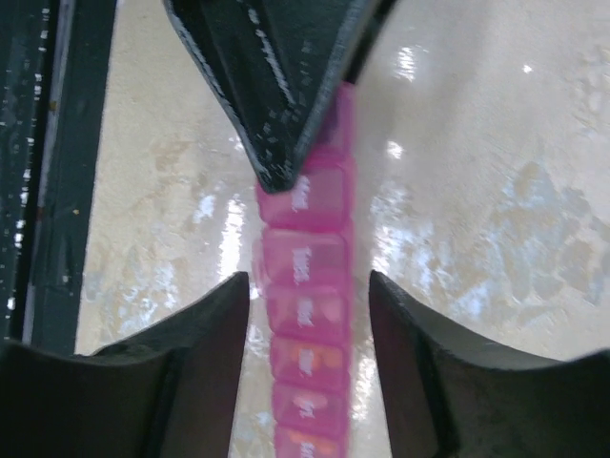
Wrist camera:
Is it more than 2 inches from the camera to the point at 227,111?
Yes
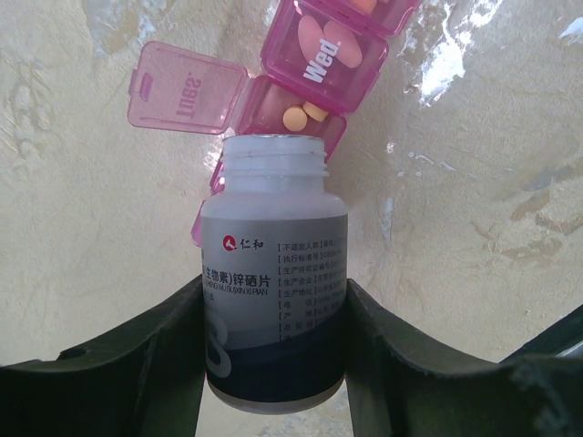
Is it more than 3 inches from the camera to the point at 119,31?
Yes
